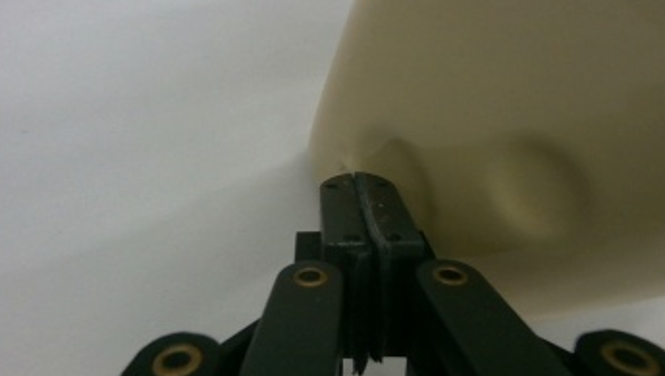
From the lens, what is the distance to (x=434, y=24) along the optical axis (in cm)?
7.2

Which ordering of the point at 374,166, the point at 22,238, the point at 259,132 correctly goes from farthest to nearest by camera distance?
the point at 259,132, the point at 22,238, the point at 374,166

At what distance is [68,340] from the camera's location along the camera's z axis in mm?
109

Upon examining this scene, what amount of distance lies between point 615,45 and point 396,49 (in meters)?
0.040

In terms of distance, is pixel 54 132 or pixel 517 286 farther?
pixel 54 132

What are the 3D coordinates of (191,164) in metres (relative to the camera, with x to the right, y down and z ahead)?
(-0.048, -0.008, 0.140)

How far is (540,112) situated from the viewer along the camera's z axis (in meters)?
0.061

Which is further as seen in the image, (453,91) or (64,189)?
(64,189)

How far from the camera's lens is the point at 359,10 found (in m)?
0.089

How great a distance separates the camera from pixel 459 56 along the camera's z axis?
70 millimetres

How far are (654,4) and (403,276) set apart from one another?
0.169 ft

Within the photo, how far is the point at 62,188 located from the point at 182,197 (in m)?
0.036

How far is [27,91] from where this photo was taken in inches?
5.37

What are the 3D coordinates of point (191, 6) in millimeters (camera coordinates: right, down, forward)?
(-59, -76, 171)

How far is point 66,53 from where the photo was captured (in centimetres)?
14.7

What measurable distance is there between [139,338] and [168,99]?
82 millimetres

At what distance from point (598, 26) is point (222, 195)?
0.113 m

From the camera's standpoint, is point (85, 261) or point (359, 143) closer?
point (359, 143)

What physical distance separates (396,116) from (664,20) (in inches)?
1.94

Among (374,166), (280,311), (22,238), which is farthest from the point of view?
(22,238)

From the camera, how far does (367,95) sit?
3.77 inches

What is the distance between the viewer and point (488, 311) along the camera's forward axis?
6.2 centimetres

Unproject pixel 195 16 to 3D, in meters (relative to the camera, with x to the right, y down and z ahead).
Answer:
(-0.056, -0.071, 0.169)
